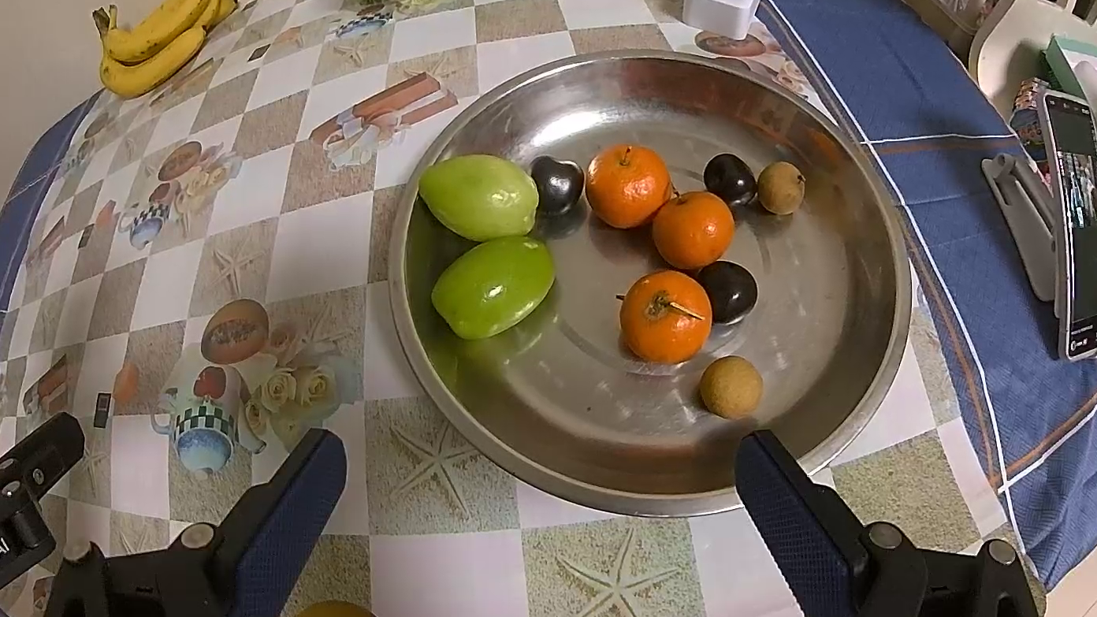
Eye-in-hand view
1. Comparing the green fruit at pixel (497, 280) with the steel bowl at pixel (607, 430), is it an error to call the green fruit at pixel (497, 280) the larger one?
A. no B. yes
B. yes
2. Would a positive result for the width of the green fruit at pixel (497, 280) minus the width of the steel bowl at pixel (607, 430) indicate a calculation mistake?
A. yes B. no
A. yes
